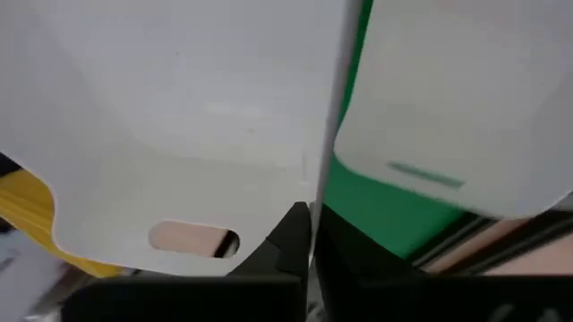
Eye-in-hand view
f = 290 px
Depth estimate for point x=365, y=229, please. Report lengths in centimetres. About 48.3 cm.
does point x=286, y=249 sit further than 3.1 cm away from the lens Yes.
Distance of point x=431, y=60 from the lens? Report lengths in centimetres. About 21.2 cm.
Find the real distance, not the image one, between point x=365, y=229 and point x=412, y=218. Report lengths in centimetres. About 8.9 cm.
